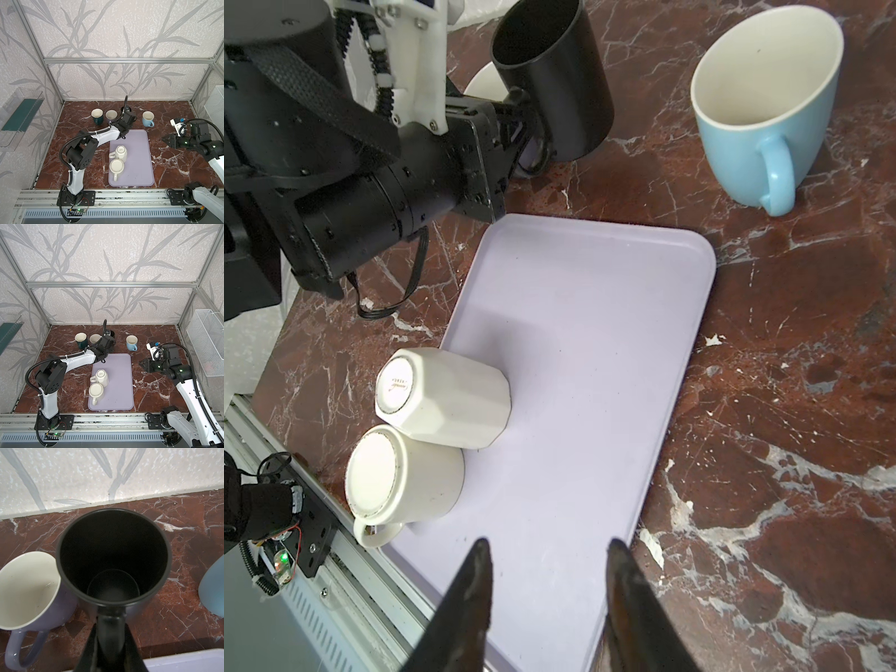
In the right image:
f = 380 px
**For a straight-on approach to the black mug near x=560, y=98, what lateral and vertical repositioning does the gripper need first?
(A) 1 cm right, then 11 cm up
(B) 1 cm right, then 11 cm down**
A

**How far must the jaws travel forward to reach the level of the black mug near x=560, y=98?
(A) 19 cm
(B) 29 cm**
B

